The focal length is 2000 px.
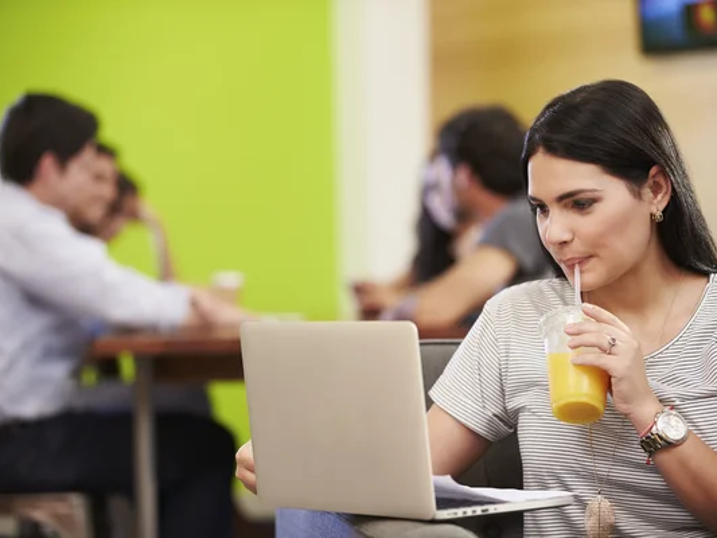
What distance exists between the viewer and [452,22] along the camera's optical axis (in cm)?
833

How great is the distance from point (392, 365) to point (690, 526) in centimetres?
59

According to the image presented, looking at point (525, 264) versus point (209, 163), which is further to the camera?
point (209, 163)

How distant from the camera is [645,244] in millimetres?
2781

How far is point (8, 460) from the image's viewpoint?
4898 millimetres

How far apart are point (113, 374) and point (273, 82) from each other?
81.3 inches

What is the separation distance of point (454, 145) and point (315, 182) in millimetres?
2537

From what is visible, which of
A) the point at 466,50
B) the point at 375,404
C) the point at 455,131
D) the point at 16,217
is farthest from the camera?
the point at 466,50

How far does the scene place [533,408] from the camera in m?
2.89

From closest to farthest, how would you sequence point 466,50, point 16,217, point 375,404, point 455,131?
point 375,404 → point 16,217 → point 455,131 → point 466,50

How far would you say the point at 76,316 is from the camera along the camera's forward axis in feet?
17.0

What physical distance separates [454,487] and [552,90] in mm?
5398

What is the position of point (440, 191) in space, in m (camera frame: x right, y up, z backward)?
(0.26, 0.25, -6.40)

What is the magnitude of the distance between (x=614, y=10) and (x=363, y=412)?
199 inches

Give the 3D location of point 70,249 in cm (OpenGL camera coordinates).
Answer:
(-73, 5, -507)

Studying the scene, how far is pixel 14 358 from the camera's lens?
16.5 feet

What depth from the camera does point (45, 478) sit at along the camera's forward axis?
490 centimetres

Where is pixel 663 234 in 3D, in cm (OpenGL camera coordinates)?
(44, 5, -288)

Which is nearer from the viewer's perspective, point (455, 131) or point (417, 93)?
point (455, 131)

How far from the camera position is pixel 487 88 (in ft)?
26.6

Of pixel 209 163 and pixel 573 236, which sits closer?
pixel 573 236

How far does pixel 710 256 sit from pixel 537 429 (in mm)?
362

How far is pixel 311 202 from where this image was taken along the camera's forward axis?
28.3 ft
